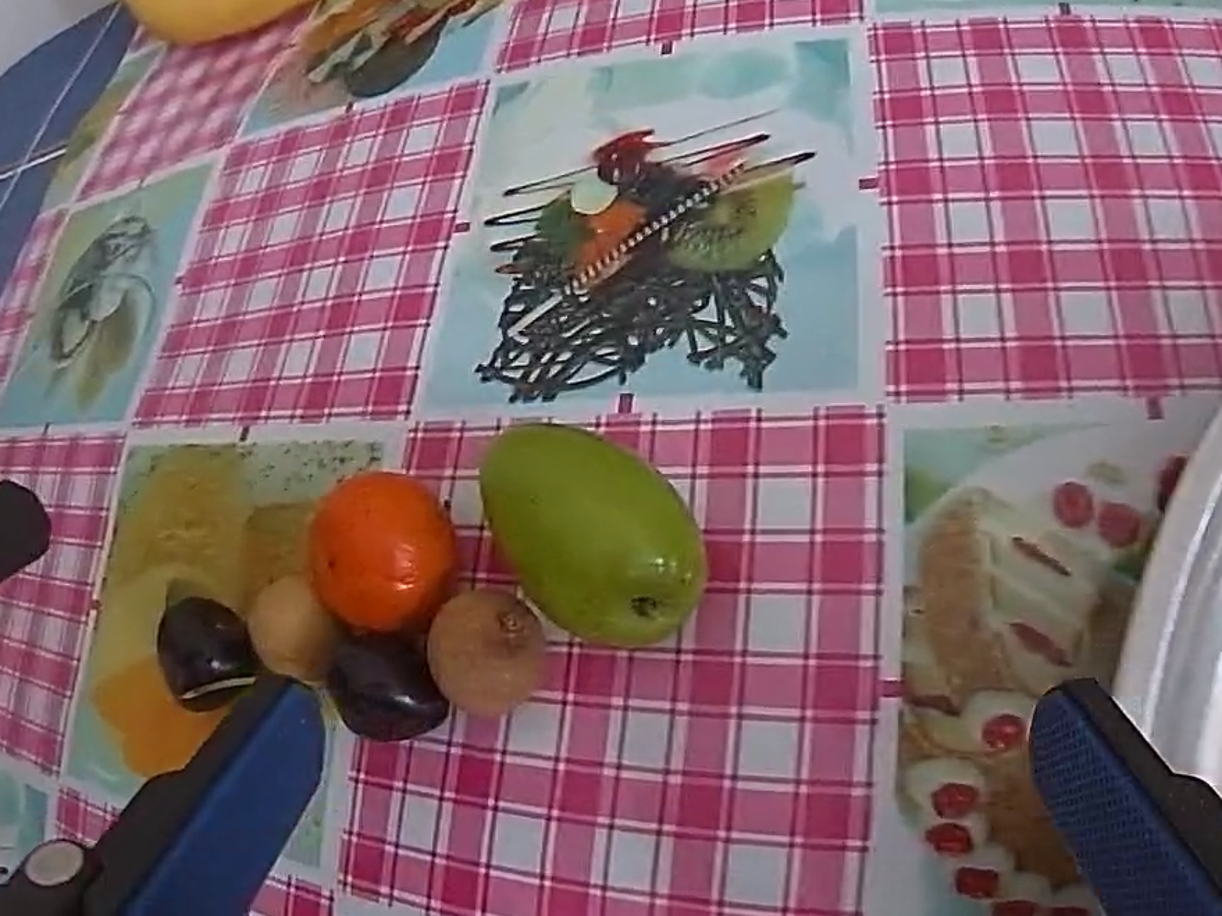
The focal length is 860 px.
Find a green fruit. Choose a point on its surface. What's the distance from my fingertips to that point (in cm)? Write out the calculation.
Where the fingertips would meet: pixel (676, 665), depth ≈ 12.9 cm
Green fruit: pixel (602, 545), depth ≈ 15.9 cm
Forward = object depth - fingertip depth = 15.9 - 12.9 = 3.0 cm
Right of the fingertips ≈ -1.4 cm
Down from the fingertips ≈ -1.5 cm
Distance = sqrt(forward^2 + right^2 + down^2) = sqrt(3.0^2 + (-1.4)^2 + (-1.5)^2) = 3.6 cm
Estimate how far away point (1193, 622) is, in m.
0.129
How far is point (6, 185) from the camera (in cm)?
39.8
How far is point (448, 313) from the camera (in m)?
0.235
